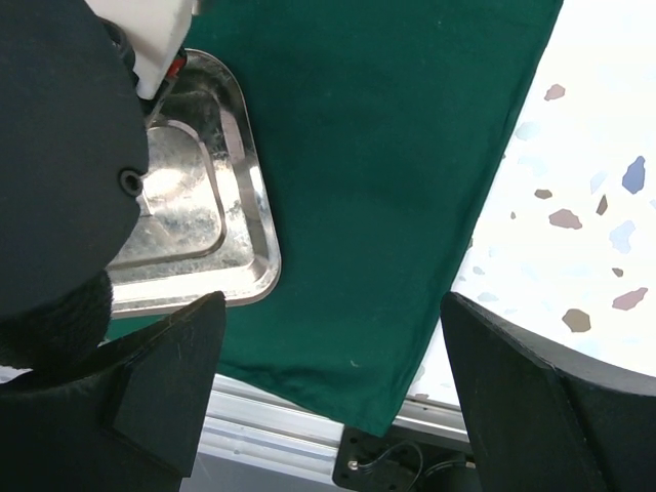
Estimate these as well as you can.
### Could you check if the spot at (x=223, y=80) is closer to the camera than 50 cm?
yes

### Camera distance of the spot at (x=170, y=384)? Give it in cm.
The depth is 9.9 cm.

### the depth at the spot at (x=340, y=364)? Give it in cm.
Maybe 30.2 cm.

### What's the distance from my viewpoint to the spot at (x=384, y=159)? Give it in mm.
It's 249 mm away.

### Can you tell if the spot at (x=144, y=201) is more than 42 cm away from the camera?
no

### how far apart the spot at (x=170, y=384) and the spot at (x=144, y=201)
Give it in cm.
About 20.9 cm.

